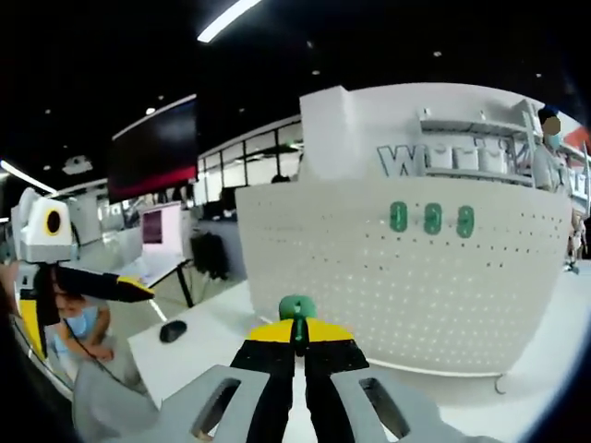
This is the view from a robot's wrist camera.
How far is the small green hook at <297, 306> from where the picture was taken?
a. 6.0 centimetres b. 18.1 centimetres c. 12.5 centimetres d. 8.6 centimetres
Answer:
c
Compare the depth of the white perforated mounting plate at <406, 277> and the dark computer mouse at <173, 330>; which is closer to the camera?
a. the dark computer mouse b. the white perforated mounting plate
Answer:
b
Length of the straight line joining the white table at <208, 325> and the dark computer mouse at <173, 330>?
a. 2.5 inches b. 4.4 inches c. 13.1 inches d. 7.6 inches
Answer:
b
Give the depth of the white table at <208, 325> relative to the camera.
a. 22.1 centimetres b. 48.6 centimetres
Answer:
b
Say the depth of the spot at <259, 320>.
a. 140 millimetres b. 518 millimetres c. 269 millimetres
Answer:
b
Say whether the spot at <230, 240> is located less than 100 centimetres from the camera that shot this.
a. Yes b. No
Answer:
b
